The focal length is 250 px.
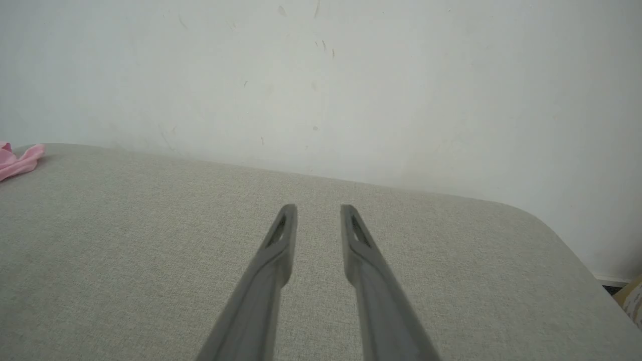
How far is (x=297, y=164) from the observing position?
606mm

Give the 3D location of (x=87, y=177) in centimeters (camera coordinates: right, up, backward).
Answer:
(-37.1, 0.5, -38.4)

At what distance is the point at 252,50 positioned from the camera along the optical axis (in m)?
0.480

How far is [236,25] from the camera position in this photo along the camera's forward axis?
45.9cm

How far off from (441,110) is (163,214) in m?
0.506

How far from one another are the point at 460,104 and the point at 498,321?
1.254 feet

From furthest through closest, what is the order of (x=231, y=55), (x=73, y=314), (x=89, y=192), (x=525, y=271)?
(x=231, y=55) > (x=89, y=192) > (x=525, y=271) > (x=73, y=314)

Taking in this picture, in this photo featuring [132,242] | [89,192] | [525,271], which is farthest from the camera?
[89,192]

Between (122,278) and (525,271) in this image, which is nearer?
(122,278)

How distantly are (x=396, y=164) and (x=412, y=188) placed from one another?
3.01 inches

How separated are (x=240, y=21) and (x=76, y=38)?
0.396 m

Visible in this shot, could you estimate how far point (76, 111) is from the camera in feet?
2.047

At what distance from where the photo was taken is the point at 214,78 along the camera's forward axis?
521 mm

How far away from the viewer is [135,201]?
33.6 centimetres

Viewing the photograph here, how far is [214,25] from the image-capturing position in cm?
46.4

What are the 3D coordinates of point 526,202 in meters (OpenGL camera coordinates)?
(0.485, -0.052, -0.565)

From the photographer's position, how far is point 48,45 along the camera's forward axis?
1.755 feet

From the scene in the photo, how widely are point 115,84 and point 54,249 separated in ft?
1.545

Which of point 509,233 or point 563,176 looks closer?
point 509,233

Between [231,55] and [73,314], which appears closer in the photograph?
[73,314]

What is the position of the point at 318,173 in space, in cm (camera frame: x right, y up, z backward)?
(-0.3, 1.6, -60.9)

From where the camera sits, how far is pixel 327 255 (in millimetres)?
283

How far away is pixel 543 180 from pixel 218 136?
0.749m
